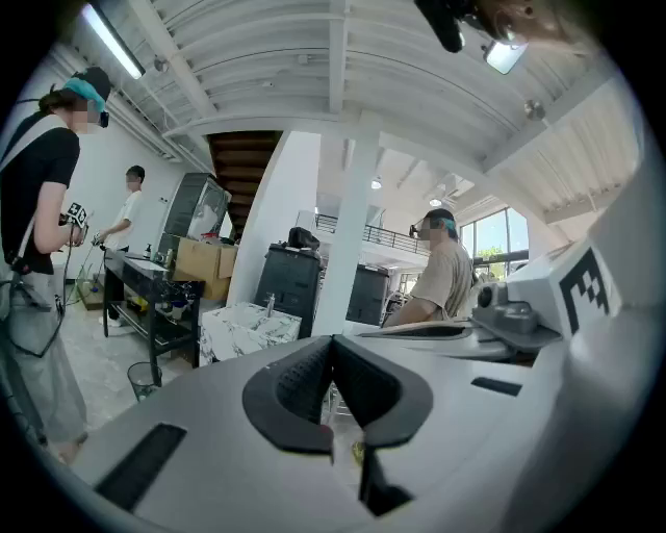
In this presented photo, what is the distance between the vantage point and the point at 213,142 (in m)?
1.69

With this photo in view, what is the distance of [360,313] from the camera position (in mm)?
1516

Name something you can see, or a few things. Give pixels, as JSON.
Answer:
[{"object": "marble counter", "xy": [249, 326]}]

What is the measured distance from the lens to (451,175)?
416.3cm

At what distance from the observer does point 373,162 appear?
3.936 ft

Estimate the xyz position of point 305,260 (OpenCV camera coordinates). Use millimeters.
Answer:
(-234, -17, 1446)

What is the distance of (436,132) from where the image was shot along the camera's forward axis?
1282 mm

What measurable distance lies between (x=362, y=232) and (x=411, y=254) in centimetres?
634.5

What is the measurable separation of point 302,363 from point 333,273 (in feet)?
3.38

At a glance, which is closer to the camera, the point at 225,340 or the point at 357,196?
the point at 225,340

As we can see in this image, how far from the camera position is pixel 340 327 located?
1.07 m

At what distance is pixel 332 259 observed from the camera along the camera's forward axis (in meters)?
1.11

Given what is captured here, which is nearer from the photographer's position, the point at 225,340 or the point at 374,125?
the point at 225,340

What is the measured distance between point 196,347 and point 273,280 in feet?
3.10

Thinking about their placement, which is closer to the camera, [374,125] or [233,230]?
[374,125]

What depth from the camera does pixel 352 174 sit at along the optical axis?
3.876ft

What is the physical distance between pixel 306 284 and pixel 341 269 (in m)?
0.47

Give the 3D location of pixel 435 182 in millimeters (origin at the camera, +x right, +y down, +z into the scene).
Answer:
(3785, -2884, 4672)
